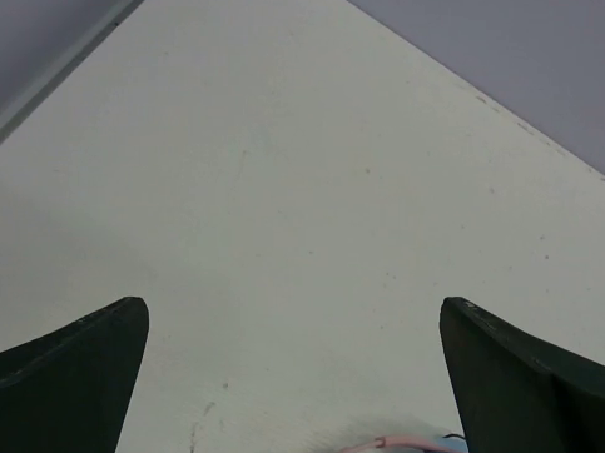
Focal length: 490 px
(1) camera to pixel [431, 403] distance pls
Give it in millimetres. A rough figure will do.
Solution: 465 mm
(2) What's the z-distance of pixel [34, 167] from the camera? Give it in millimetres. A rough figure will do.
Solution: 426 mm
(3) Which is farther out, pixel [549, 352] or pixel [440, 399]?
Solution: pixel [440, 399]
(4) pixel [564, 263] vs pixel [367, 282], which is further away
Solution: pixel [564, 263]
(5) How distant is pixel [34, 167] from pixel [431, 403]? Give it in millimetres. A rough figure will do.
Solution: 423 mm
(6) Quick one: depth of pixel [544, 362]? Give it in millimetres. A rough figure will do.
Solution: 89 mm
